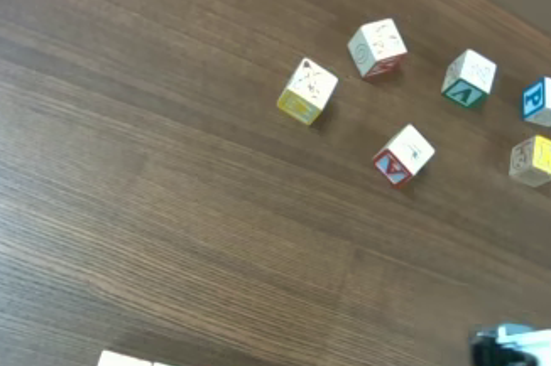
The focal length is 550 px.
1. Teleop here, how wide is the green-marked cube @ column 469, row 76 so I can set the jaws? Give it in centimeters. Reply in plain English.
The span of the green-marked cube @ column 469, row 76 from edge to edge is 3.9 centimeters.
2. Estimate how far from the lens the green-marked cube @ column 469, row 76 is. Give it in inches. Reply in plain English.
Looking through the camera, the green-marked cube @ column 469, row 76 is about 17.5 inches away.
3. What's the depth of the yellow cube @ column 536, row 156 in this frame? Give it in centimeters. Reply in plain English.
Looking through the camera, the yellow cube @ column 536, row 156 is about 45.2 centimeters away.
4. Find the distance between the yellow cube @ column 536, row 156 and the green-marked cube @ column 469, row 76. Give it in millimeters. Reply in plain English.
The yellow cube @ column 536, row 156 and the green-marked cube @ column 469, row 76 are 86 millimeters apart.
